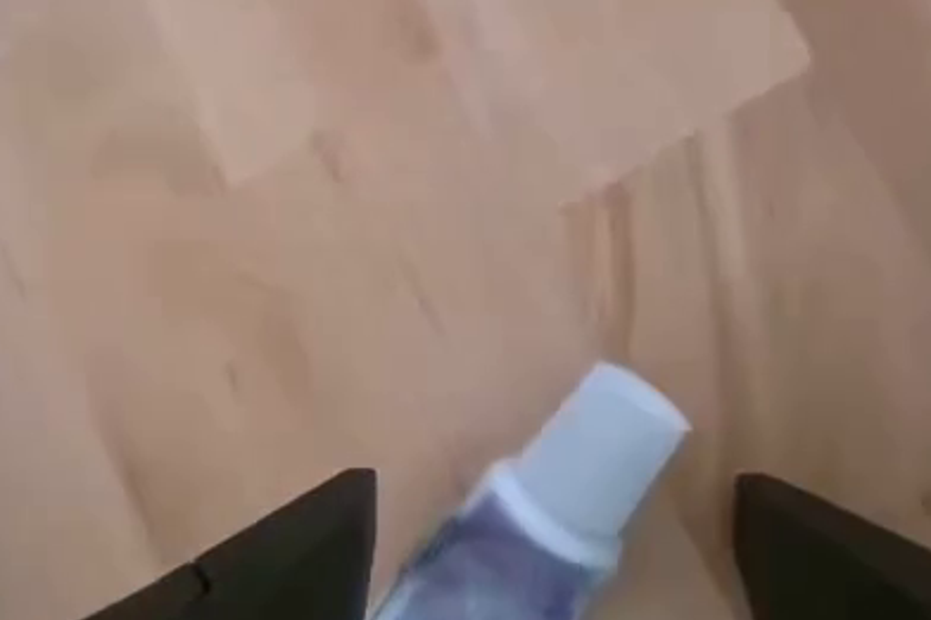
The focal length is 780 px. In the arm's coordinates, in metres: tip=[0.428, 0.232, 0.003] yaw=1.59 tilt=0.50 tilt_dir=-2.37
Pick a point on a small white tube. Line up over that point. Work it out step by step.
Small white tube: pixel (504, 557)
Where the gripper would land: (572, 499)
Offset right in the picture ≈ -0.008 m
Offset up in the picture ≈ -0.007 m
Picture right, in the arm's axes = (cos(yaw), sin(yaw)) = (cos(1.59), sin(1.59)) = (-0.019, 1.000)
Picture up, in the arm's axes = (-sin(yaw), cos(yaw)) = (-1.000, -0.019)
Move = offset right × picture right + offset up × picture up = -0.008 × (-0.019, 1.000) + (-0.007) × (-1.000, -0.019) = (0.007, -0.008) m
Target = tip + move = (0.428, 0.232) + (0.007, -0.008) = (0.435, 0.224) m
Length of the move = √(0.007² + (-0.008)²) = 0.011 m
Lined up before the move (within 0.02 m)? 0.011 < 0.02, so yes
